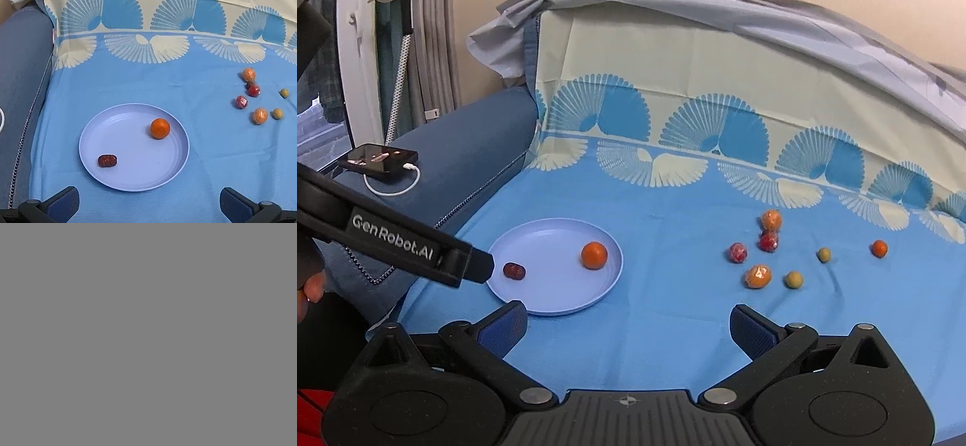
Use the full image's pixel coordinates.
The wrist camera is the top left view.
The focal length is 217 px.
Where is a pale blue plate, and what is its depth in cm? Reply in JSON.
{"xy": [127, 177], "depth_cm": 36.3}
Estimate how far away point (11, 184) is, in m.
0.281
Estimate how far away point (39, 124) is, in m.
0.425
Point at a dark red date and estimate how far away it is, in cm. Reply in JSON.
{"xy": [107, 160], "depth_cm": 36.4}
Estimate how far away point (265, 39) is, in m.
0.724
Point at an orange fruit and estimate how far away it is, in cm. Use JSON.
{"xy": [160, 128], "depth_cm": 40.6}
